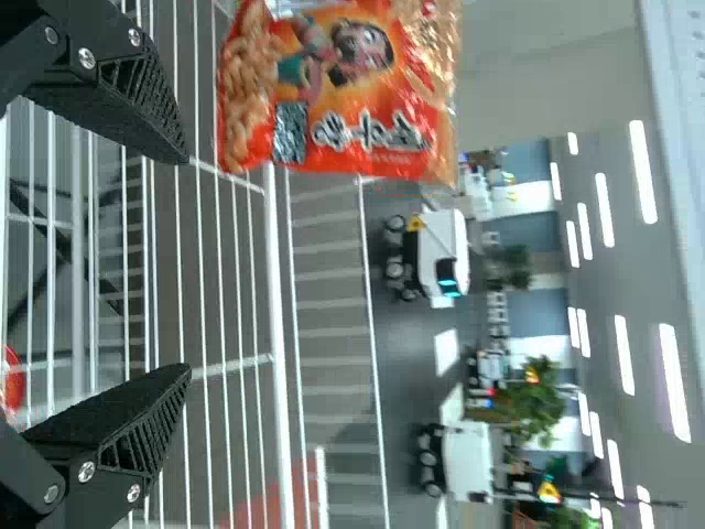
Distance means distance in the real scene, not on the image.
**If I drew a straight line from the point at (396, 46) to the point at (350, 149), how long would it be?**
Close to 9 cm.

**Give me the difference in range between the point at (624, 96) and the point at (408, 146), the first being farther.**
130 cm behind.

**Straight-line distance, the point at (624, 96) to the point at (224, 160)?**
Approximately 180 cm.

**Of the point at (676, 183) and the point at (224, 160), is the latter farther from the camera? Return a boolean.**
true

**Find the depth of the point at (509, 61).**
Approximately 139 cm.

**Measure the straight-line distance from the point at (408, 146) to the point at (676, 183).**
Roughly 20 cm.

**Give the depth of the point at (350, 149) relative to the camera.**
The point at (350, 149) sits about 36 cm away.

